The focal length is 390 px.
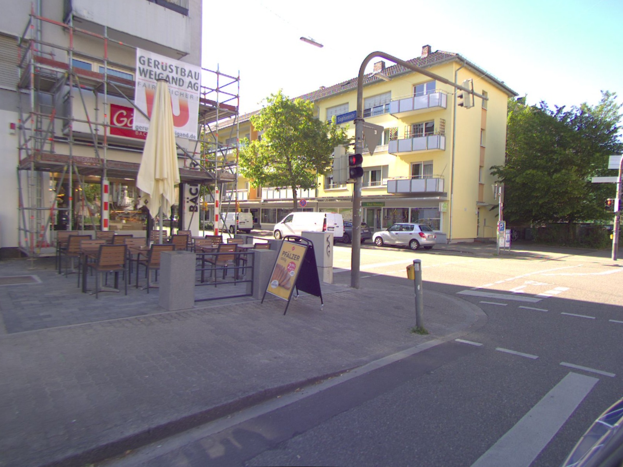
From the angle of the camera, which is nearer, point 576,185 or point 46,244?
point 46,244

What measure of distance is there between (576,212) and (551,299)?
73.2ft

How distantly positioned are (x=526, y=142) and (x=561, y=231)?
8302 mm

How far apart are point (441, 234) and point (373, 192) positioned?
649cm

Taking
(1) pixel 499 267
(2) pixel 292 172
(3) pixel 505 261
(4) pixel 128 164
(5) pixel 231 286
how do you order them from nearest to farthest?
(5) pixel 231 286, (4) pixel 128 164, (1) pixel 499 267, (3) pixel 505 261, (2) pixel 292 172

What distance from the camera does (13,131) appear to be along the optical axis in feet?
31.9

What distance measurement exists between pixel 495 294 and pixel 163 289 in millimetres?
6813

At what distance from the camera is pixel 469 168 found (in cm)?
2800

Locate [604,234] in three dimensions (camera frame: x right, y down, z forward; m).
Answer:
(18.60, 0.07, 25.23)

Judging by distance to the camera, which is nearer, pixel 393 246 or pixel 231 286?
pixel 231 286

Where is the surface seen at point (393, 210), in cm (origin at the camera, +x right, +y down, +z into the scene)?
(660, -179, 3164)

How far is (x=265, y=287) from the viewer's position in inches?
265

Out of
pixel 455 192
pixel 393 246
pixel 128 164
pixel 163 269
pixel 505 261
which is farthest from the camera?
pixel 455 192

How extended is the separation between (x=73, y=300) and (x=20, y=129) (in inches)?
266

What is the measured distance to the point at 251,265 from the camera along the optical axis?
6.74 m

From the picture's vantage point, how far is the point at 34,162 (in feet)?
28.4

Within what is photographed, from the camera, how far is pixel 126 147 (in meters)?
9.50

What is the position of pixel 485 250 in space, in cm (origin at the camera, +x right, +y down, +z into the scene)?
(947, 89, 2143)

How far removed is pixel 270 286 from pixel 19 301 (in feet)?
12.2

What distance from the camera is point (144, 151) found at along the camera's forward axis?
7849 millimetres

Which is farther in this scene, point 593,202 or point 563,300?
point 593,202

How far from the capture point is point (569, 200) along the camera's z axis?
25812 mm

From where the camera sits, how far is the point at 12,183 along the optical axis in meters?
9.88
